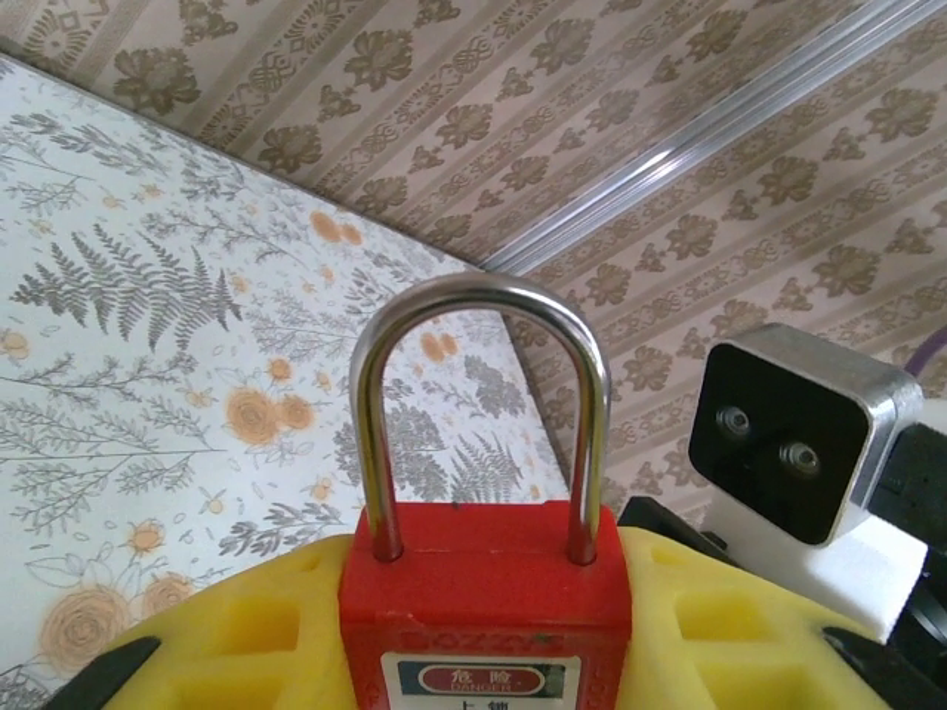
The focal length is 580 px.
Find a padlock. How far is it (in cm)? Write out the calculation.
Location: (497, 610)
Opposite edges: (364, 491), (600, 491)
Size in the image = 600 - 364 = 236 px
True size: about 3.1 cm
Distance = focal length * true size / size in the image = 580 * 3.1 / 236 = 7.6 cm
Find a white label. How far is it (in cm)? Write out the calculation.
Location: (419, 681)
Opposite edges: (385, 681), (577, 681)
Size in the image = 577 - 385 = 192 px
True size: about 2.6 cm
Distance = focal length * true size / size in the image = 580 * 2.6 / 192 = 7.9 cm
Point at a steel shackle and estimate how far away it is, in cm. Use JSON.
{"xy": [465, 292], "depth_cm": 6.4}
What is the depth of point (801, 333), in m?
0.15
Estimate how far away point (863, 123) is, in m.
0.71
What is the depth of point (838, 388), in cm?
12.1
